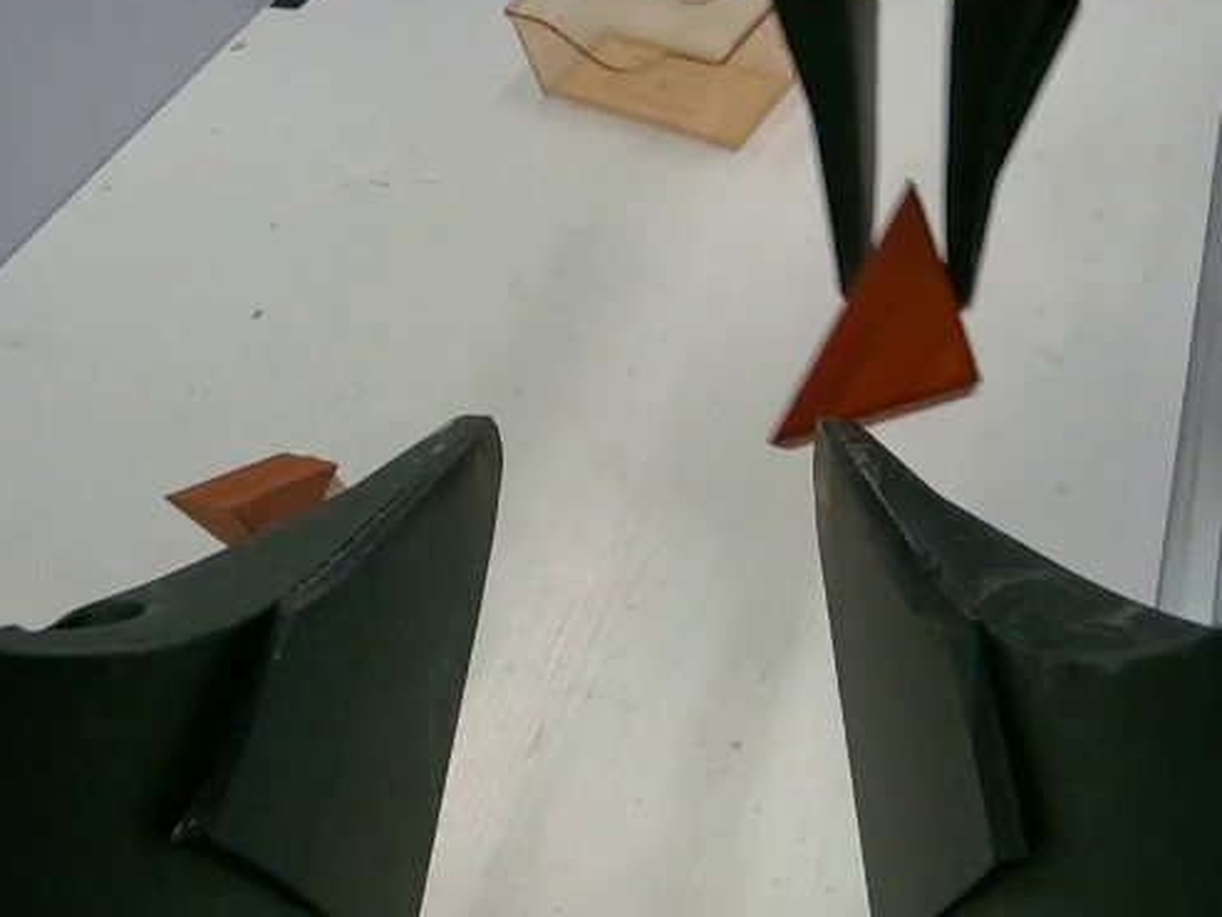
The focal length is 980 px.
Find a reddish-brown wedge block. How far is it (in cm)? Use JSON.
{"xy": [896, 358], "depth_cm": 18.6}
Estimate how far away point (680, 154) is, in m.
0.576
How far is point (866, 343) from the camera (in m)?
0.189
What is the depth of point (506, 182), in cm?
58.9
